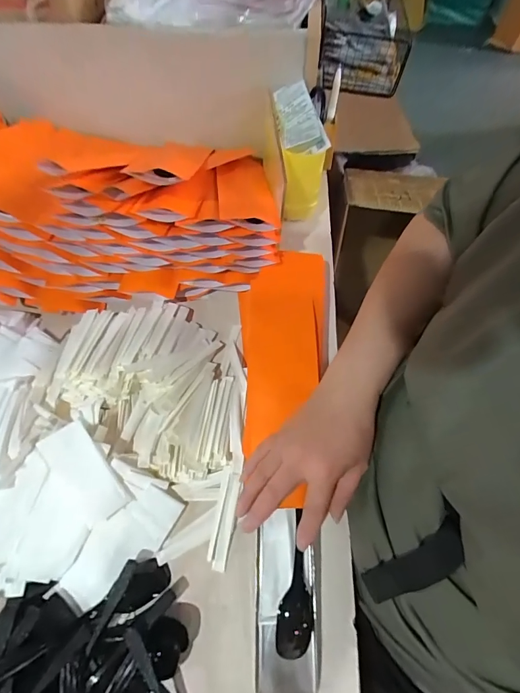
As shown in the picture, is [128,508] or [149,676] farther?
[128,508]

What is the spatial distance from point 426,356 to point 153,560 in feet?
1.06

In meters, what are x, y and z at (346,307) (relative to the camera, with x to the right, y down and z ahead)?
(0.280, -0.128, 1.209)

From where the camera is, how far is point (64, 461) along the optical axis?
0.38 m

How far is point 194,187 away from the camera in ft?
1.53

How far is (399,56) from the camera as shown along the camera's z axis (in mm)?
652

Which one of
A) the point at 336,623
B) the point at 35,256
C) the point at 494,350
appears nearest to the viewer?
the point at 494,350

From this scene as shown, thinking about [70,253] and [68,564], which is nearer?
[68,564]

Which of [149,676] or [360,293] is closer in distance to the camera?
[149,676]

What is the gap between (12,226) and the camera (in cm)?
46.7

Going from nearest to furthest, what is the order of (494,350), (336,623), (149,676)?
(494,350), (149,676), (336,623)

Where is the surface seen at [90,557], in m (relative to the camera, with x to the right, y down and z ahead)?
(-0.165, 0.206, 0.374)

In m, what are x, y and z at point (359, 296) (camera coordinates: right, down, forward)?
(0.322, -0.164, 1.212)

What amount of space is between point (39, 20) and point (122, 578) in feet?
2.37

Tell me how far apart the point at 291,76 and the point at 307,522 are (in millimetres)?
669

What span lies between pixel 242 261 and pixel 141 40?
1.136 feet

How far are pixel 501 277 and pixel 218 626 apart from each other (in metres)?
0.38

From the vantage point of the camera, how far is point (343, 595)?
0.36 meters

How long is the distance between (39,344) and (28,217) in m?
0.16

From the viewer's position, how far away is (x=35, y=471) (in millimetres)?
371

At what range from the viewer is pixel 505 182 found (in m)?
0.29

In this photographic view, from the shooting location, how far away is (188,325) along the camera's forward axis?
500 millimetres

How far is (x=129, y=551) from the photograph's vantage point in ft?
1.24
